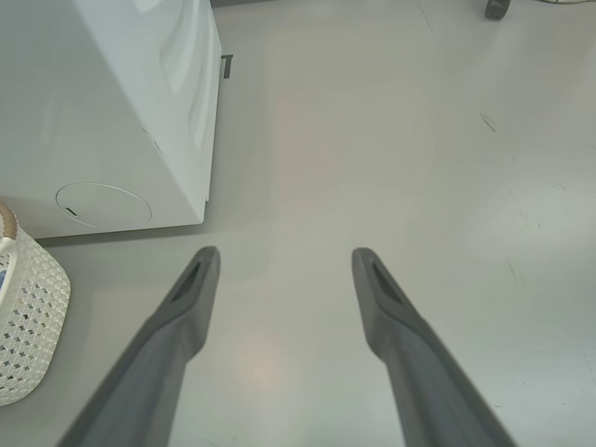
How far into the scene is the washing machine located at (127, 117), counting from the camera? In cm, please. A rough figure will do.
29 cm
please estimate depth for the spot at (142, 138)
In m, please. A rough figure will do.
0.32 m
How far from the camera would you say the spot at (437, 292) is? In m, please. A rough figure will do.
0.43 m
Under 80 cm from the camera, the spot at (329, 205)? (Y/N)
Y
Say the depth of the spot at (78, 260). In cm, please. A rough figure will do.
47 cm
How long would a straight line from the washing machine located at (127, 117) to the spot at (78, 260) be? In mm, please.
285 mm
